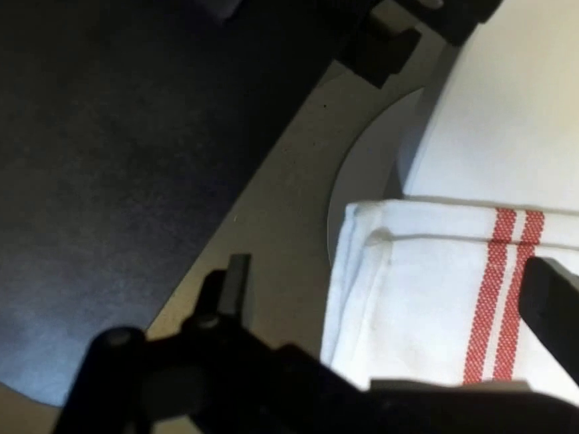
Q1. Please report the distance between the lens and the spot at column 511, row 290.
(1) 221 millimeters (2) 138 millimeters
A1. (1) 221 millimeters

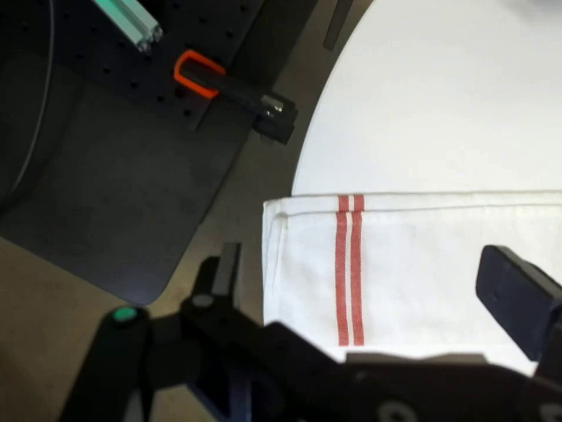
Q2. Please report the distance between the lens and the spot at column 116, row 218.
(1) 73 millimeters (2) 126 millimeters (3) 218 millimeters (4) 375 millimeters
A2. (4) 375 millimeters

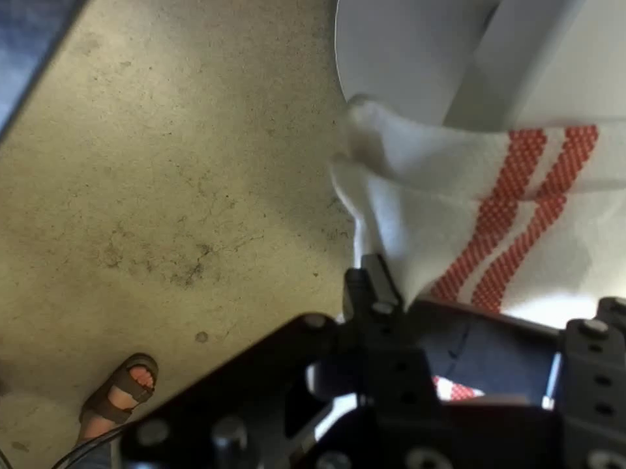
Q3. Please report the distance between the lens and the spot at column 232, row 361.
(1) 104 millimeters (2) 52 millimeters
A3. (1) 104 millimeters

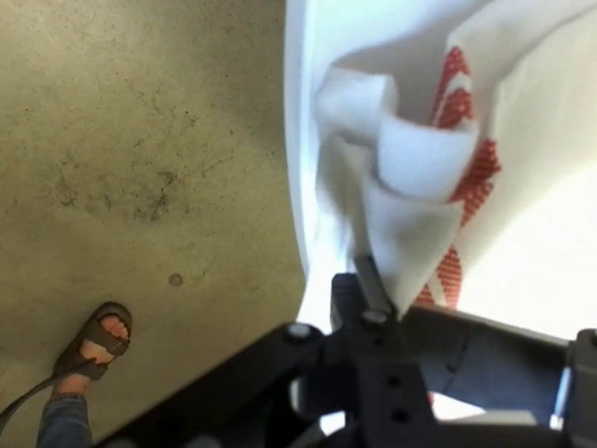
Q4. Please report the distance between the lens and the spot at column 354, row 97.
(1) 159 millimeters (2) 345 millimeters (3) 234 millimeters (4) 508 millimeters
A4. (1) 159 millimeters

